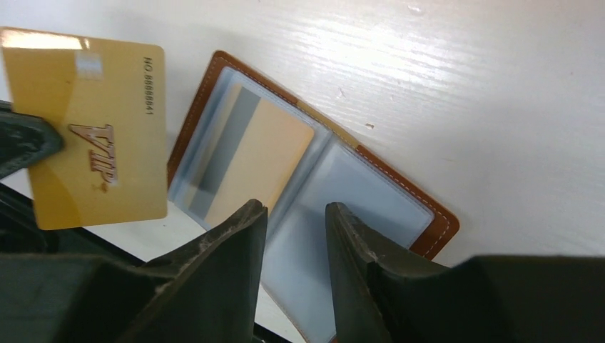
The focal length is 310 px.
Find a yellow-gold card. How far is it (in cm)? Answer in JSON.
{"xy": [87, 81], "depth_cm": 12.5}
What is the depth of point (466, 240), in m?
0.150
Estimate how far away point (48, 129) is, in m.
0.123
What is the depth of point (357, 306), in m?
0.077
